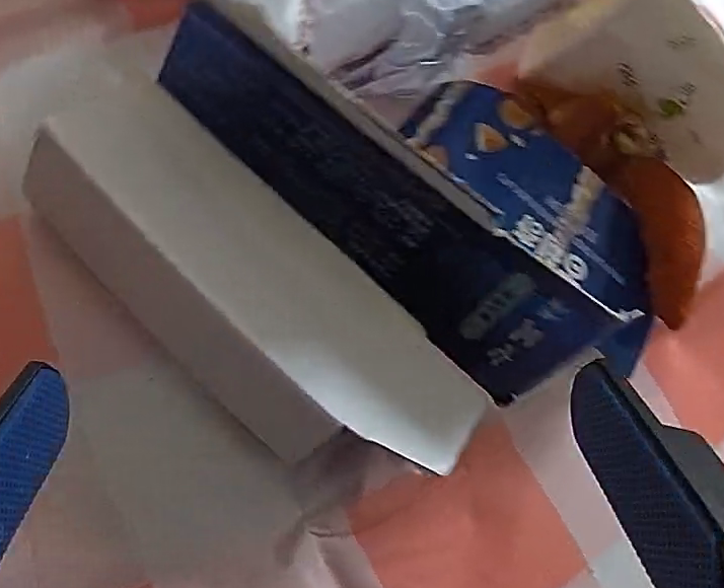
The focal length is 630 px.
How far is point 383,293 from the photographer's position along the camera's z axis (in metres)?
0.16

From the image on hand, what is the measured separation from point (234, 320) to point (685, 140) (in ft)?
0.54

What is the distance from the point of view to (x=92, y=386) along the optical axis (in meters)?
0.16

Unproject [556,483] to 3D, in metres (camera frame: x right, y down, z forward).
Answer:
(0.059, 0.059, 0.180)

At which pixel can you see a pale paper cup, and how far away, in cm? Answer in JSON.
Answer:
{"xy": [647, 83], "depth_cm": 17.9}

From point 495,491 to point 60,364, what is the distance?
5.07 inches

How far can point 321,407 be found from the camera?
5.40 inches

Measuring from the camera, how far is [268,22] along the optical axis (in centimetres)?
14.1

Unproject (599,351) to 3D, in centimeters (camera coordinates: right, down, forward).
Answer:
(7.2, 1.9, 18.1)

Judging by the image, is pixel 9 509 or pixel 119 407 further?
pixel 119 407

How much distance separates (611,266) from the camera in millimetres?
191

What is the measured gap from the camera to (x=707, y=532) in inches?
2.70

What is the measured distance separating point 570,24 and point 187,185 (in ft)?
0.45

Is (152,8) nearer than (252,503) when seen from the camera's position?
No

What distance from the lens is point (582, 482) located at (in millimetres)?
182

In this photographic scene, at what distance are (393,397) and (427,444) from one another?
0.046 feet

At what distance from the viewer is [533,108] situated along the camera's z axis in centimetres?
20.5

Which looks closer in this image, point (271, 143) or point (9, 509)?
point (9, 509)
